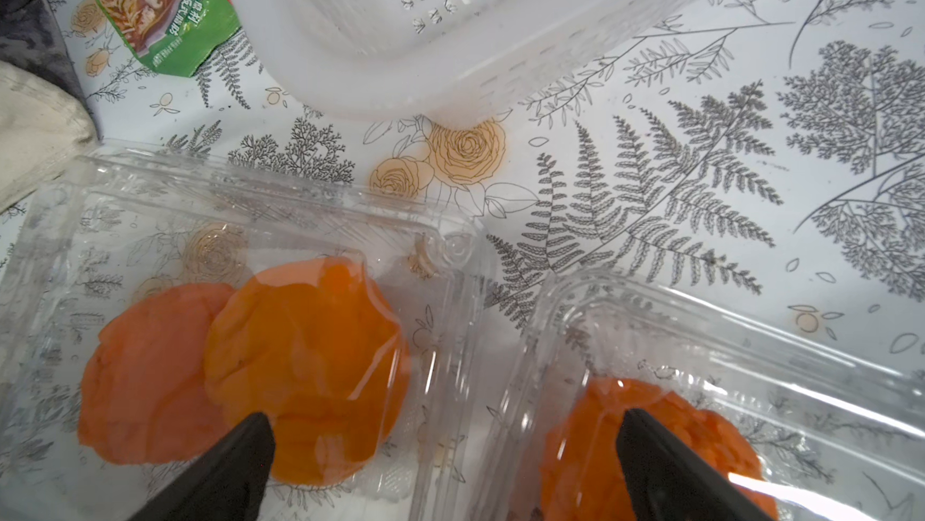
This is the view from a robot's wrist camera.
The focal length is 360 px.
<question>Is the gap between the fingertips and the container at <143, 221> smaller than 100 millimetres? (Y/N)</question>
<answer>N.</answer>
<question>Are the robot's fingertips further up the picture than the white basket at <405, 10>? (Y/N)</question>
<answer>N.</answer>
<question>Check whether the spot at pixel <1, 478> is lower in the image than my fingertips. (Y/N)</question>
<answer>Y.</answer>
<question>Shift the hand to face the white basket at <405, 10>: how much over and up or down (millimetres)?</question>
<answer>Left 20 millimetres, then up 96 millimetres.</answer>
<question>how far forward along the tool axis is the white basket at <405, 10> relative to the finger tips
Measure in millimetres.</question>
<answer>Roughly 164 millimetres.</answer>
